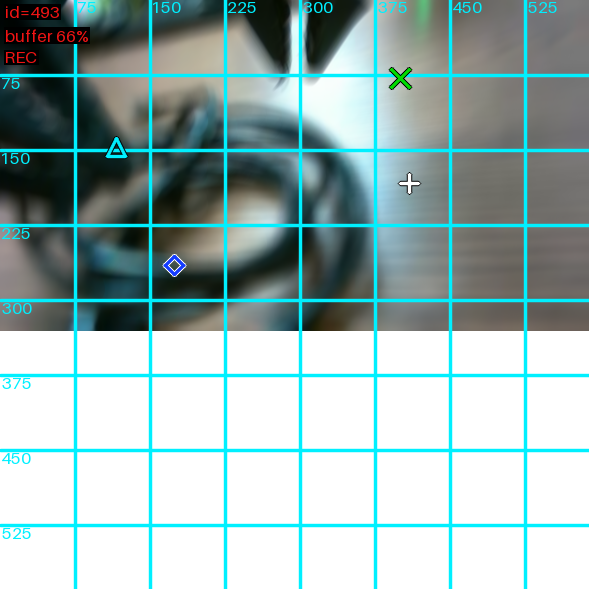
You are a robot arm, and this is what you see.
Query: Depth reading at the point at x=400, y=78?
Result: approx. 193 mm
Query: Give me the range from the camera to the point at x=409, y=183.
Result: approx. 129 mm
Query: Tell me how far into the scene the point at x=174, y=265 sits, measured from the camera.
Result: approx. 101 mm
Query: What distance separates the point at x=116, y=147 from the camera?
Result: approx. 104 mm
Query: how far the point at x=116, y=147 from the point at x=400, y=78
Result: approx. 167 mm
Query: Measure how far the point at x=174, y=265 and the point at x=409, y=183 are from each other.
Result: approx. 98 mm
